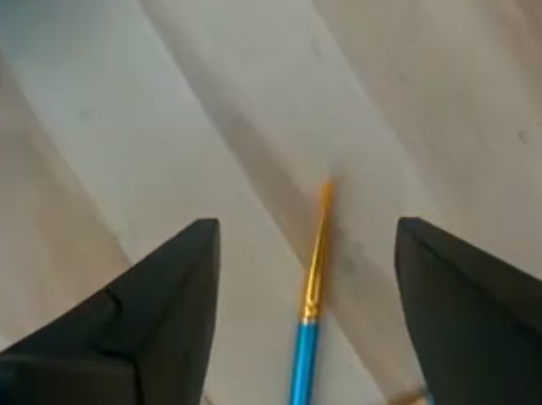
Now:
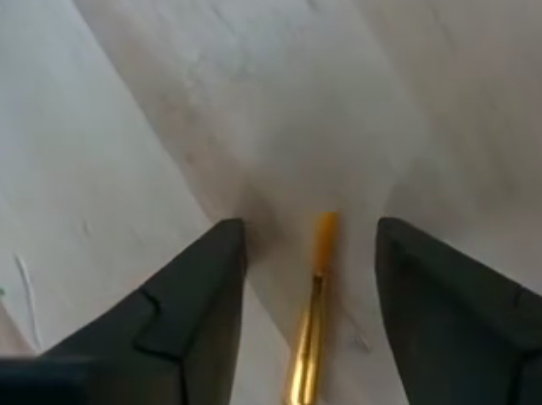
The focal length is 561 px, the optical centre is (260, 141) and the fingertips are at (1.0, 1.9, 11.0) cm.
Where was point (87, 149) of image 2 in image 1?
[173, 143]
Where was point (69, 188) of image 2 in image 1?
[161, 168]
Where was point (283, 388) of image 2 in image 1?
[301, 294]
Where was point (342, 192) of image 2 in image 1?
[337, 168]
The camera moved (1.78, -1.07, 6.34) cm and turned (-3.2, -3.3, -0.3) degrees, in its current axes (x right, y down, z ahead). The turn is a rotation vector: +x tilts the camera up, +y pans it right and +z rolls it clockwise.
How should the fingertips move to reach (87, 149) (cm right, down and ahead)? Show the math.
In image 1: (173, 143)
Lens distortion: small
Without the rotation = (173, 143) rotated by (3.2, 3.3, 0.3) degrees = (206, 111)
Parallax in x = 206 − 87 = 119 px
Pixels from centre = 206 − 260 = -54 px
Depth = (focal length × move right − pixels from centre × move ahead) / parallax = (561 × 1.78 − (-54) × 6.34) / 119 = (998.58 − (-342.36)) / 119 = 1340.94 / 119 = 11.3 cm
Right of the camera = (x − centre x) × depth / focal length = (87 − 260) × 11.3 / 561 = -3.5 cm
Down from the camera = (y − centre y) × depth / focal length = (149 − 141) × 11.3 / 561 = 0.2 cm
Offset = (right, down, depth) − fingertips = (-3.5, 0.2, 11.3) − (1.0, 1.9, 11.0) = (-4.5, -1.7, 0.3) cm
Between the fingers? maybe
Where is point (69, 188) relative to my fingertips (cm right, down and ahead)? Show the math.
In image 1: (161, 168)
Lens distortion: small
Without the rotation = (161, 168) rotated by (3.2, 3.3, 0.3) degrees = (194, 136)
Parallax in x = 194 − 69 = 125 px
Pixels from centre = 194 − 260 = -66 px
Depth = (focal length × move right − pixels from centre × move ahead) / parallax = (561 × 1.78 − (-66) × 6.34) / 125 = (998.58 − (-418.44)) / 125 = 1417.02 / 125 = 11.3 cm
Right of the camera = (x − centre x) × depth / focal length = (69 − 260) × 11.3 / 561 = -3.8 cm
Down from the camera = (y − centre y) × depth / focal length = (188 − 141) × 11.3 / 561 = 0.9 cm
Offset = (right, down, depth) − fingertips = (-3.8, 0.9, 11.3) − (1.0, 1.9, 11.0) = (-4.8, -1.0, 0.3) cm
Between the fingers? maybe
